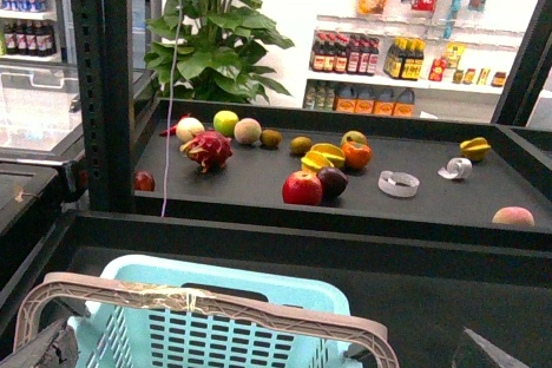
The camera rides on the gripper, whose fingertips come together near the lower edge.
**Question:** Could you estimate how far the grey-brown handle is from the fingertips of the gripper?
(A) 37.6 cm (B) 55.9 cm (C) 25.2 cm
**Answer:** C

